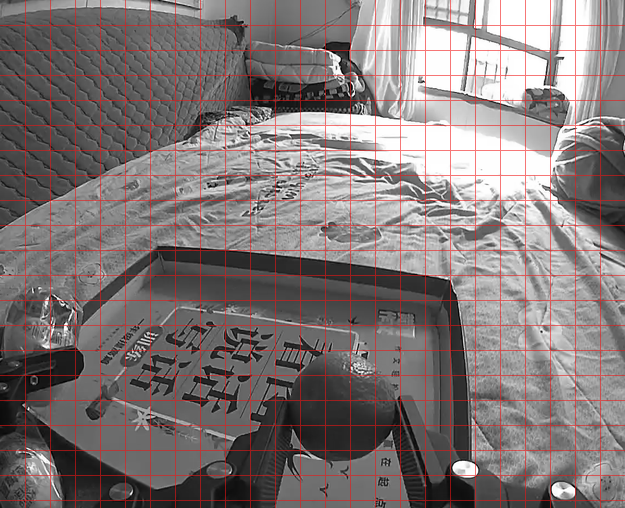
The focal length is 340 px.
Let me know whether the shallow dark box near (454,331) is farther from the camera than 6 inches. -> Yep.
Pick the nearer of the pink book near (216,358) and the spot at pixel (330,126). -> The pink book near (216,358).
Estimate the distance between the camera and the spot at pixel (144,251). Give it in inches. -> ~15.0 inches.
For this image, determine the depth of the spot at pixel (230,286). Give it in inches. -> ~12.5 inches.
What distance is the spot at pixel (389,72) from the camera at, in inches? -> ~87.9 inches.
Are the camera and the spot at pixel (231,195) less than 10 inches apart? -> Nope.
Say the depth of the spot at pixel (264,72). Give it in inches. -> ~66.6 inches.
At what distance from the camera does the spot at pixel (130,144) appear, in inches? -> ~36.6 inches.
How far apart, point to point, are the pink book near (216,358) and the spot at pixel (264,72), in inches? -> ~72.7 inches.
